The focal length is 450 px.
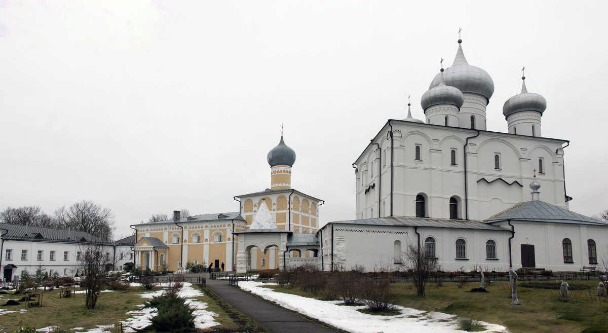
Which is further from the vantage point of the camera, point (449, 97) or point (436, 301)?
point (449, 97)

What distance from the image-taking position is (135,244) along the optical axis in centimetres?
4525

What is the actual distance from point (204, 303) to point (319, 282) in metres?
3.85

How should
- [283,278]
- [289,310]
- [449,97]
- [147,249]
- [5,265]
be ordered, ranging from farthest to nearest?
1. [147,249]
2. [5,265]
3. [449,97]
4. [283,278]
5. [289,310]

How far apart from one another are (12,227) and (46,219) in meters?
22.5

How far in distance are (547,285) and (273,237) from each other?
1843 centimetres

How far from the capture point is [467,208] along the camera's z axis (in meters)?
27.5

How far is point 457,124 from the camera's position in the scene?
98.2ft

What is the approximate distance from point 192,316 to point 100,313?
316cm

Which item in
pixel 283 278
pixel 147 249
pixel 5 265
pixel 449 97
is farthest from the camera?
pixel 147 249

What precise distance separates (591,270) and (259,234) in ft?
63.1

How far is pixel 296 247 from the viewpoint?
28.8m

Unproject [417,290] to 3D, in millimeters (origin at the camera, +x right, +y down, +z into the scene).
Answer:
(3421, 3734, 13664)

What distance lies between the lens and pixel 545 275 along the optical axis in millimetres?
21094

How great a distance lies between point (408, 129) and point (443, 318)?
61.4ft

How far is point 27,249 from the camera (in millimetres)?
37406

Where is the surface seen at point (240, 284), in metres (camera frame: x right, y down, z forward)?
(-2.85, 5.27, 20.38)

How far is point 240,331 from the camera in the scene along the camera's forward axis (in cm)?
870

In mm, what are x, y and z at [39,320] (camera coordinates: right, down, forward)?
(-5887, 3414, 10102)

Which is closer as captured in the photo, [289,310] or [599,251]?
[289,310]

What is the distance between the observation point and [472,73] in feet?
104

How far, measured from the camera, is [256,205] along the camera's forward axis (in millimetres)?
40969

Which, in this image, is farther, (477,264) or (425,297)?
(477,264)
